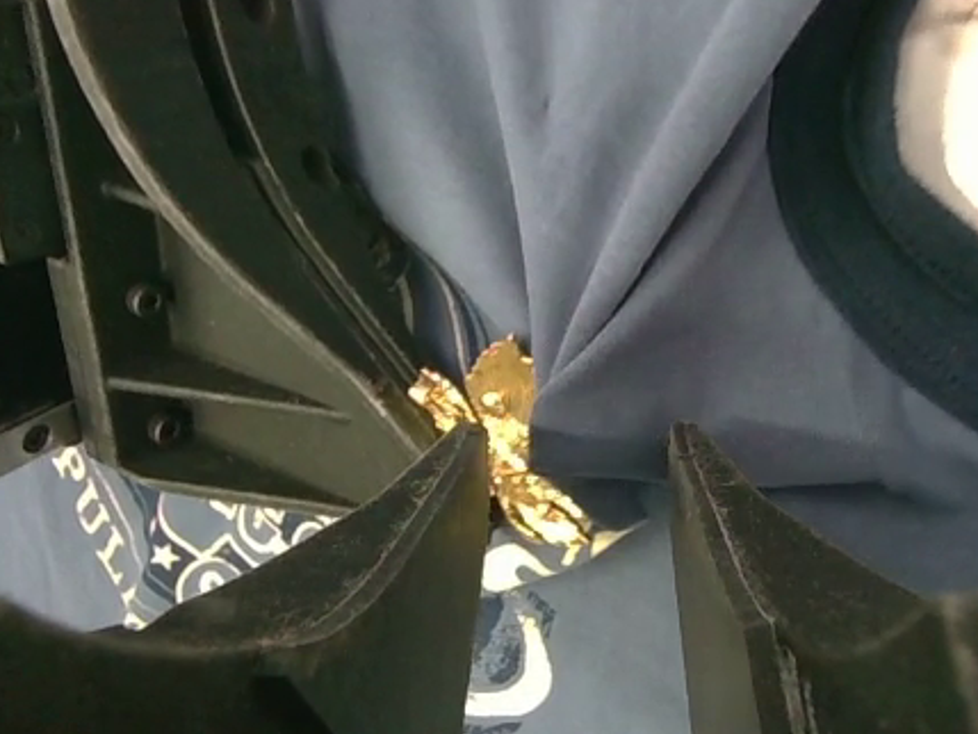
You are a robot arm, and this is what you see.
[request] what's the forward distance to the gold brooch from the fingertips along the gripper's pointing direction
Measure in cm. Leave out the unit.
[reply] 2.2
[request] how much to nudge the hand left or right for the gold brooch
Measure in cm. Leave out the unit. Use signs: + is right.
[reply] -1.6
